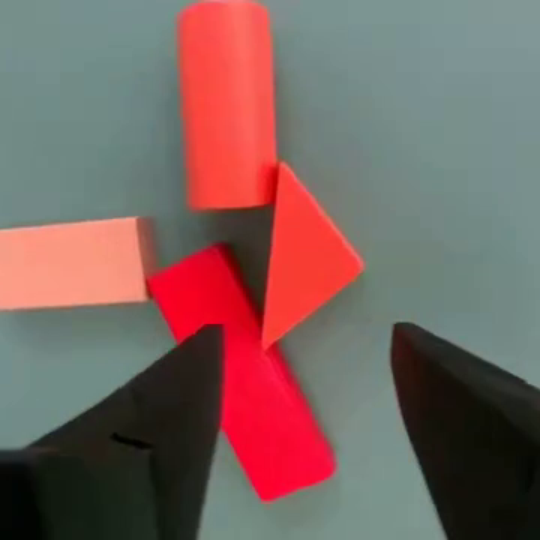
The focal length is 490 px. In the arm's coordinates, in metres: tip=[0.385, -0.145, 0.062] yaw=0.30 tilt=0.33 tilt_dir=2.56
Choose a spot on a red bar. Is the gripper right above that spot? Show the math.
Red bar: pixel (239, 374)
Spot straight below the gripper: (344, 297)
Offset right in the image: about -0.035 m
Offset up in the image: about -0.026 m
Image right, in the arm's axes = (cos(yaw), sin(yaw)) = (cos(0.30), sin(0.30)) = (0.955, 0.296)
Image up, in the arm's axes = (-sin(yaw), cos(yaw)) = (-0.296, 0.955)
Move = offset right * image right + offset up * image up = -0.035 * (0.955, 0.296) + (-0.026) * (-0.296, 0.955) = (-0.026, -0.035) m
New position = tip + move = (0.385, -0.145) + (-0.026, -0.035) = (0.359, -0.180) m
Distance to move = sqrt((-0.026)^2 + (-0.035)^2) = 0.044 m
Lined up (within 0.02 m)? 0.044 >= 0.02, so no
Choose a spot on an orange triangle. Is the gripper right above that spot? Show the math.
Orange triangle: pixel (299, 257)
Spot straight below the gripper: (344, 297)
Offset right in the image: about -0.012 m
Offset up in the image: about 0.017 m
Image right, in the arm's axes = (cos(yaw), sin(yaw)) = (cos(0.30), sin(0.30)) = (0.955, 0.296)
Image up, in the arm's axes = (-sin(yaw), cos(yaw)) = (-0.296, 0.955)
Move = offset right * image right + offset up * image up = -0.012 * (0.955, 0.296) + 0.017 * (-0.296, 0.955) = (-0.016, 0.013) m
New position = tip + move = (0.385, -0.145) + (-0.016, 0.013) = (0.369, -0.132) m
Distance to move = sqrt((-0.016)^2 + 0.013^2) = 0.021 m
Lined up (within 0.02 m)? 0.021 >= 0.02, so no
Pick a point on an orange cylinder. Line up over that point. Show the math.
Orange cylinder: pixel (227, 102)
Spot straight below the gripper: (344, 297)
Offset right in the image: about -0.036 m
Offset up in the image: about 0.064 m
Image right, in the arm's axes = (cos(yaw), sin(yaw)) = (cos(0.30), sin(0.30)) = (0.955, 0.296)
Image up, in the arm's axes = (-sin(yaw), cos(yaw)) = (-0.296, 0.955)
Move = offset right * image right + offset up * image up = -0.036 * (0.955, 0.296) + 0.064 * (-0.296, 0.955) = (-0.053, 0.050) m
New position = tip + move = (0.385, -0.145) + (-0.053, 0.050) = (0.332, -0.095) m
Distance to move = sqrt((-0.053)^2 + 0.050^2) = 0.073 m
Already lined up (within 0.02 m)? 0.073 >= 0.02, so no
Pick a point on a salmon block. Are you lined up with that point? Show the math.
Salmon block: pixel (66, 263)
Spot straight below the gripper: (344, 297)
Offset right in the image: about -0.100 m
Offset up in the image: about 0.012 m
Image right, in the arm's axes = (cos(yaw), sin(yaw)) = (cos(0.30), sin(0.30)) = (0.955, 0.296)
Image up, in the arm's axes = (-sin(yaw), cos(yaw)) = (-0.296, 0.955)
Move = offset right * image right + offset up * image up = -0.100 * (0.955, 0.296) + 0.012 * (-0.296, 0.955) = (-0.099, -0.018) m
New position = tip + move = (0.385, -0.145) + (-0.099, -0.018) = (0.286, -0.163) m
Distance to move = sqrt((-0.099)^2 + (-0.018)^2) = 0.101 m
Lined up (within 0.02 m)? 0.101 >= 0.02, so no
